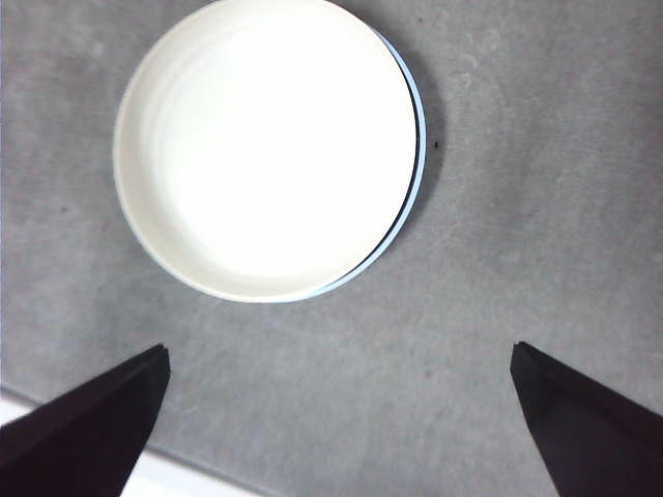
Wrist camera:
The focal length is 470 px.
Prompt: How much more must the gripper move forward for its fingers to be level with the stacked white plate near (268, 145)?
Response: 23.2 centimeters

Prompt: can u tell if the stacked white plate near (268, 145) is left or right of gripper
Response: left

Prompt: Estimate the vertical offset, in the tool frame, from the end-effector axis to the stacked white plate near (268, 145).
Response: 1.9 centimeters up

